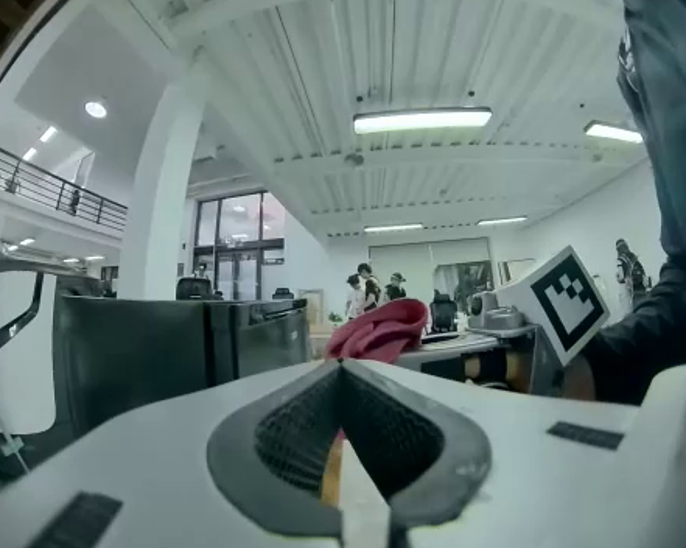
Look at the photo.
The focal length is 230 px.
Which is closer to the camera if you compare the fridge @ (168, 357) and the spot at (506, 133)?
The fridge @ (168, 357)

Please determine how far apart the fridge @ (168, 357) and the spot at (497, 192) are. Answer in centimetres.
506 cm

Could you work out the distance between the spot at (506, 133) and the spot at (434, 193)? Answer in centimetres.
179 cm

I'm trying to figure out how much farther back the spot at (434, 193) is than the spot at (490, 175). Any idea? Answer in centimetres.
73 cm

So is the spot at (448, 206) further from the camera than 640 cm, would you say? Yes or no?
No

